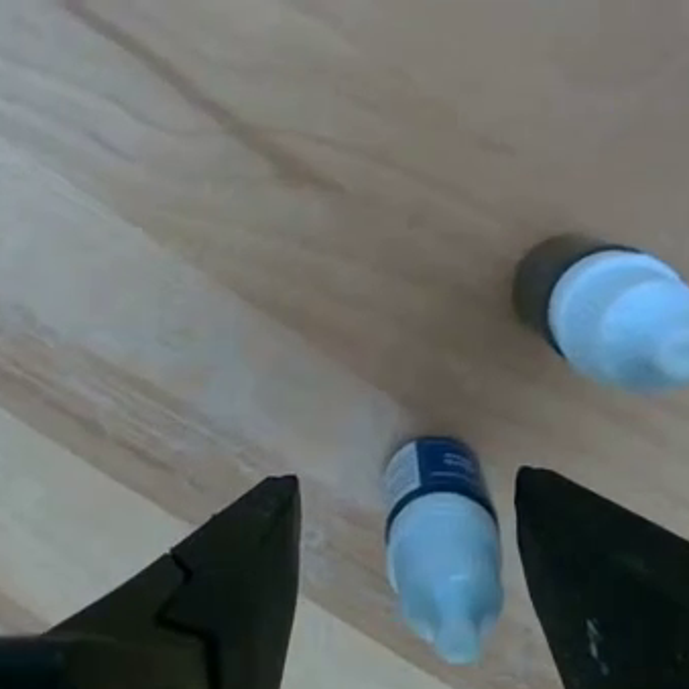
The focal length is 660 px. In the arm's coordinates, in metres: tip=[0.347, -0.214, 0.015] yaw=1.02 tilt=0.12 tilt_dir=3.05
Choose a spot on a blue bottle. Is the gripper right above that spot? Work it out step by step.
Blue bottle: pixel (442, 543)
Spot straight below the gripper: (403, 488)
Offset right in the picture ≈ 0.005 m
Offset up in the picture ≈ -0.002 m
Picture right, in the arm's axes = (cos(yaw), sin(yaw)) = (cos(1.02), sin(1.02)) = (0.523, 0.852)
Picture up, in the arm's axes = (-sin(yaw), cos(yaw)) = (-0.852, 0.523)
Move = offset right × picture right + offset up × picture up = 0.005 × (0.523, 0.852) + (-0.002) × (-0.852, 0.523) = (0.004, 0.003) m
Goal = tip + move = (0.347, -0.214) + (0.004, 0.003) = (0.351, -0.211) m
Distance to move = √(0.004² + 0.003²) = 0.005 m
Lined up (within 0.02 m)? 0.005 < 0.02, so yes
